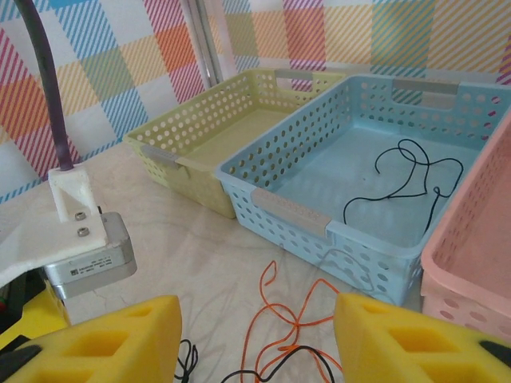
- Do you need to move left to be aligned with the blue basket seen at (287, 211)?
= No
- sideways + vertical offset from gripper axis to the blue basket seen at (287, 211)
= 2.7 cm to the right / 5.5 cm down
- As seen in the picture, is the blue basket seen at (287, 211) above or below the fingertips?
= Above
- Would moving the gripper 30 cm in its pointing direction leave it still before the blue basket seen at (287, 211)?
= No
